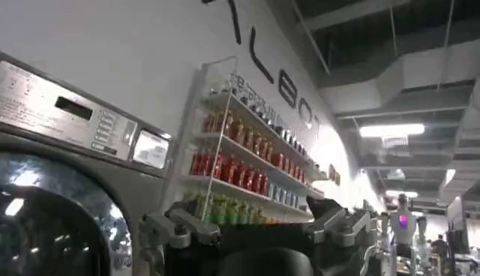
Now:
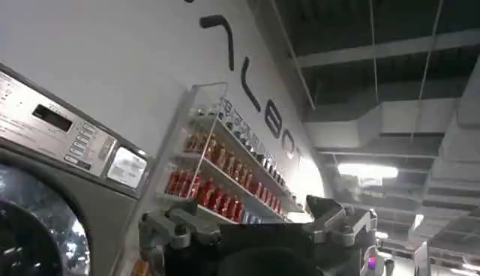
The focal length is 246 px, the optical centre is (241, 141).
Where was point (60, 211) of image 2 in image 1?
[97, 198]
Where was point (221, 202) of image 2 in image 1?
[245, 177]
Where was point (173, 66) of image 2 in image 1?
[180, 47]
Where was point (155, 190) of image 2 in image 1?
[181, 171]
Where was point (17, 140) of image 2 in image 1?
[45, 132]
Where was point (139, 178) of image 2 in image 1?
[164, 158]
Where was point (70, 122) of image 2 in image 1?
[91, 110]
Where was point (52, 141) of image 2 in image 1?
[77, 130]
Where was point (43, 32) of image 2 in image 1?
[50, 30]
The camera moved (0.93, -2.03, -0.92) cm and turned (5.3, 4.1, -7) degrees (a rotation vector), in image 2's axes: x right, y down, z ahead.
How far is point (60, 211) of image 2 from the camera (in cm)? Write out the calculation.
Same point in image 1: (97, 198)
Lens distortion: small
Without the rotation = (97, 198) rotated by (-5.3, -4.1, 7) degrees = (61, 205)
Parallax in y = 205 - 211 = -6 px, too small to triangulate
Estimated depth ≈ 52.7 cm
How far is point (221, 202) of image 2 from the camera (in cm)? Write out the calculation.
Same point in image 1: (245, 177)
Lens distortion: small
Without the rotation = (245, 177) rotated by (-5.3, -4.1, 7) degrees = (221, 200)
Parallax in y = 200 - 202 = -2 px, too small to triangulate
Estimated depth ≈ 205.5 cm
